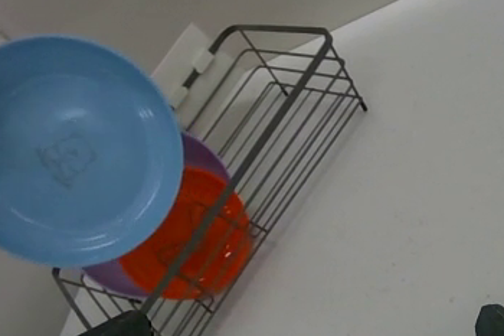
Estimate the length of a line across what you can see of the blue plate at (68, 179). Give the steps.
Physical size ≈ 19.5 cm
Opposite edges: (32, 260), (90, 42)
Apparent size = √((90 − 32)² + (260 − 42)²) = 226 px
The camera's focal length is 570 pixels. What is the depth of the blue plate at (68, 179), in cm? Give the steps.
Depth = focal length × physical size / apparent size = 570 × 19.5 / 226 = 49.2 cm
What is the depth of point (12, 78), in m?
0.482
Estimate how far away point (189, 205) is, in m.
0.615
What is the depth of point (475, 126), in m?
0.557
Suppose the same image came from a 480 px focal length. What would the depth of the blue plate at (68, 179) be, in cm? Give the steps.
Depth = focal length × physical size / apparent size = 480 × 19.5 / 226 = 41.4 cm
